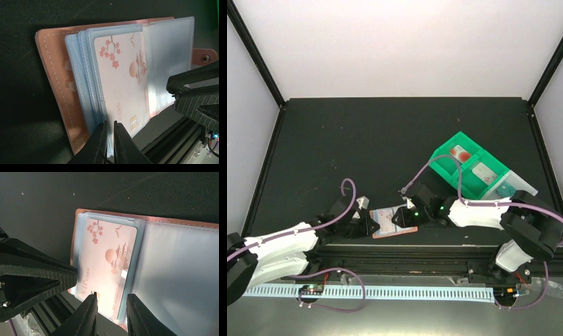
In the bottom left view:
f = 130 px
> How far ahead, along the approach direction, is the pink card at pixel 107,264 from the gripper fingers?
1.3 in
